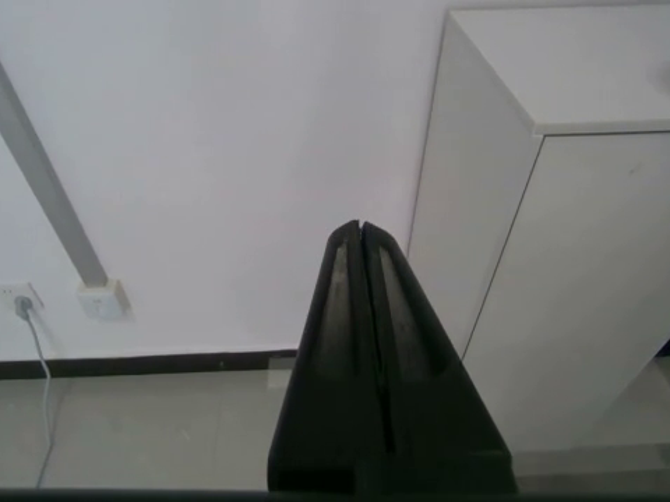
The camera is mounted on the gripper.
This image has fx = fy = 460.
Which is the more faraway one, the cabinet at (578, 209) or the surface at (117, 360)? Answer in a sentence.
The surface at (117, 360), it's more distant.
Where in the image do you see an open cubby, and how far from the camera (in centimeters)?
I can't answer that: there isn't an open cubby in the photo.
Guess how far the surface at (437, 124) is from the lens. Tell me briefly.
Close to 61.2cm.
